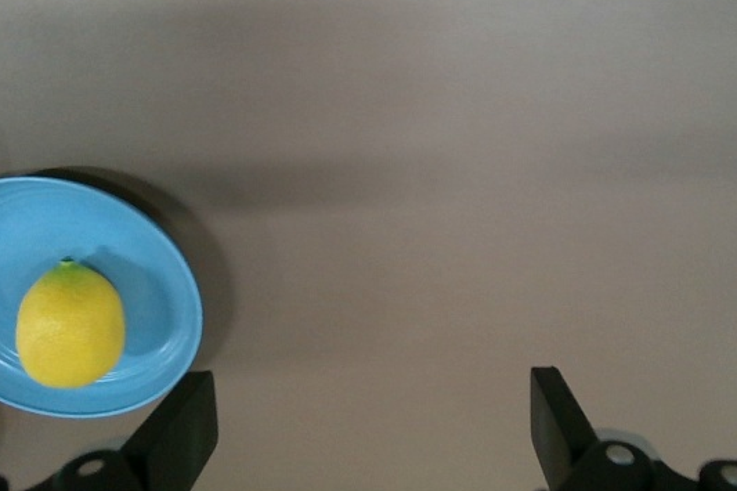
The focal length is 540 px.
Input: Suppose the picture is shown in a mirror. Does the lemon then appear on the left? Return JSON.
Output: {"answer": "no"}
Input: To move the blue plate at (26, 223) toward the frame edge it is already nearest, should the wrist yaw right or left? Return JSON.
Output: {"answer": "right"}
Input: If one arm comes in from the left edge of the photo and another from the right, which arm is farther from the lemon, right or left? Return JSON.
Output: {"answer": "right"}
